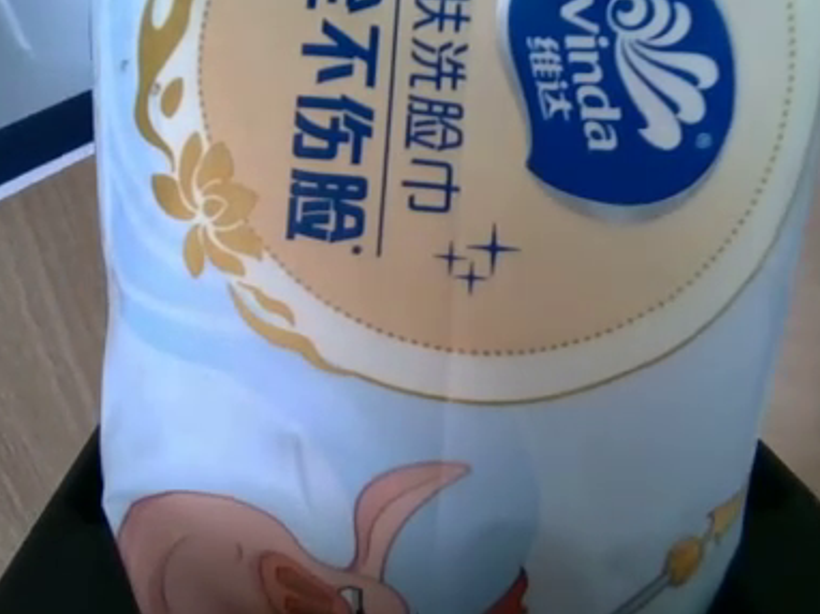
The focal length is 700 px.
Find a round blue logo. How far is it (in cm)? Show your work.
Location: (621, 44)
Edge pixels: (520, 82), (735, 82)
Apparent span = 735 - 520 = 215 px
Actual span ≈ 2.0 cm
Distance = focal length * actual span / apparent span = 700 * 2.0 / 215 = 6.5 cm
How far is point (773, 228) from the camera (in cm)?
6.6
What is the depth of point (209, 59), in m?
0.062
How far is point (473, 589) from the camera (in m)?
0.071
